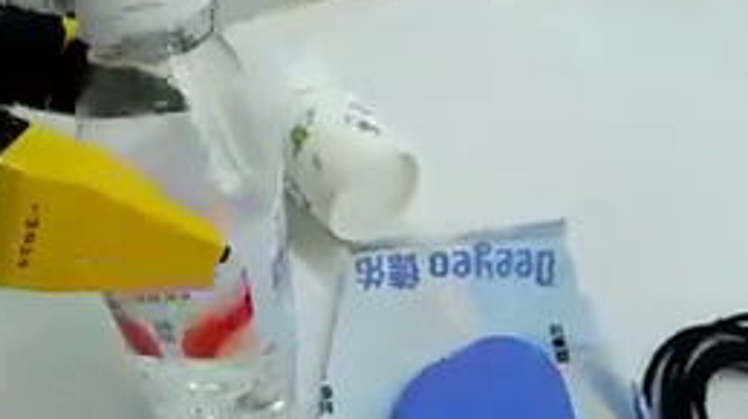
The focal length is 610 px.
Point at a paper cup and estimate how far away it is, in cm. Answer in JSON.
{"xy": [353, 174], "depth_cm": 26.5}
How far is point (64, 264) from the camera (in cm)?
10.4
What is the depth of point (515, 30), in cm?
49.9
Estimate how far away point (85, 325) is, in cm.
26.4
